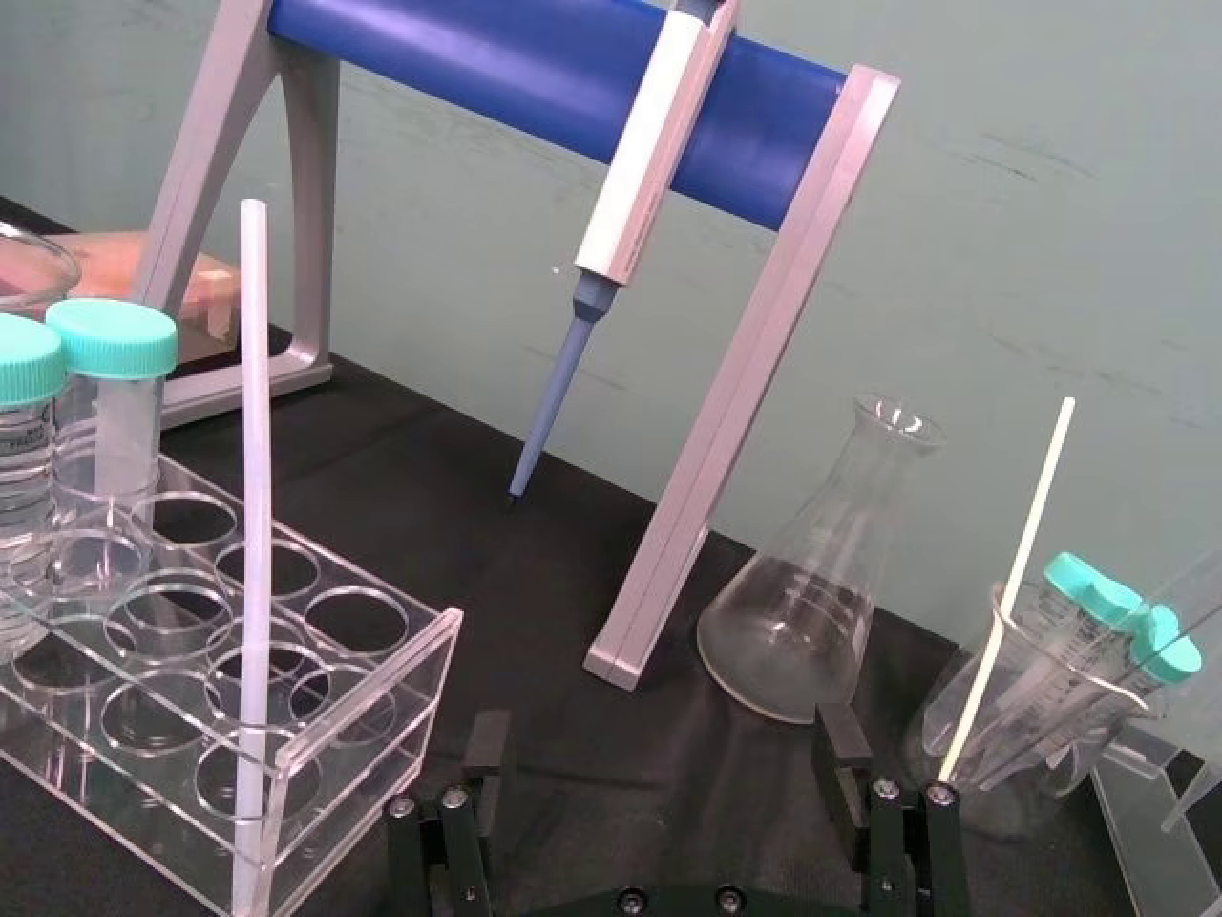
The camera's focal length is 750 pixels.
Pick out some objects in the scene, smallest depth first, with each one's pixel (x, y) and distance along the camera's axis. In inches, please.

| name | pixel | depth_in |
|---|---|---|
| tube with turquoise cap | [121, 354] | 8.7 |
| glass beaker | [35, 272] | 10.7 |
| blue pipette stand | [781, 142] | 12.1 |
| glass beaker | [1041, 723] | 12.2 |
| glass erlenmeyer flask | [785, 637] | 13.5 |
| white plastic stick | [1020, 560] | 13.7 |
| orange box | [209, 323] | 18.7 |

